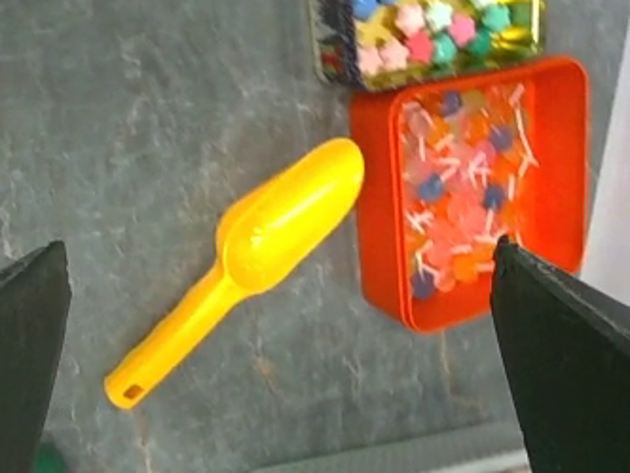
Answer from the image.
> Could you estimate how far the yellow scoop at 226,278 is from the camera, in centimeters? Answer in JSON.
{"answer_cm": 48.1}
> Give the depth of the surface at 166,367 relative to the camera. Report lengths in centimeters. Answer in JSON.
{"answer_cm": 48.9}
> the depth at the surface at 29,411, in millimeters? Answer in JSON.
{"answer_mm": 129}
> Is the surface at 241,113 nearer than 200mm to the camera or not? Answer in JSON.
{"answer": false}
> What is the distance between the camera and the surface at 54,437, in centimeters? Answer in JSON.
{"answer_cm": 49.5}
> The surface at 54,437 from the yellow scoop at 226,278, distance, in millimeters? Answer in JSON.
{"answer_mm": 157}
